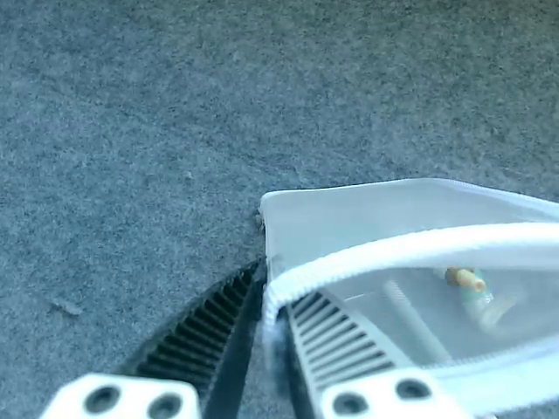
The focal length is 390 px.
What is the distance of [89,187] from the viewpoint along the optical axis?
32.0 cm

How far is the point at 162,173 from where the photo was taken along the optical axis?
31.8cm

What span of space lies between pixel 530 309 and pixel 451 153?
0.123 meters

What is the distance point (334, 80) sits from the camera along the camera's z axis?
1.073 ft

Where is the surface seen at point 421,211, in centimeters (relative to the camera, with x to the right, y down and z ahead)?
(10.2, 0.2, 28.5)

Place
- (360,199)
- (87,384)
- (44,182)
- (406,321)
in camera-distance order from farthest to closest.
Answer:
(44,182) → (360,199) → (406,321) → (87,384)

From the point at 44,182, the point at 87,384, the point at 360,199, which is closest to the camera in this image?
the point at 87,384

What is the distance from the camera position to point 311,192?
304 millimetres

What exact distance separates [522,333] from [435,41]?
0.234m

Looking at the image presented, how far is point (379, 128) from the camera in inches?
12.37

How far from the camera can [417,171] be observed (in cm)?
30.4

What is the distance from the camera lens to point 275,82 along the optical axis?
13.02 inches

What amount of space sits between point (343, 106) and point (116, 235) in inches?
8.14

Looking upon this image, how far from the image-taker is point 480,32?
0.328 meters

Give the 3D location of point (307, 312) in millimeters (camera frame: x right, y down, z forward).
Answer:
(7, 27, 101)

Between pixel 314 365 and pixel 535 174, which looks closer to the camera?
pixel 314 365

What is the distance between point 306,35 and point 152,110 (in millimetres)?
145

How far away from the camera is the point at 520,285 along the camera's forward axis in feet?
0.884

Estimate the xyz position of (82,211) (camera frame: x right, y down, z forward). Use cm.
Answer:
(-15.6, 0.2, 31.5)

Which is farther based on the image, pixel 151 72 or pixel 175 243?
pixel 151 72

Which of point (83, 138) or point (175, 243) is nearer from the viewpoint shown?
point (175, 243)

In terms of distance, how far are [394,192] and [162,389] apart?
0.829 ft
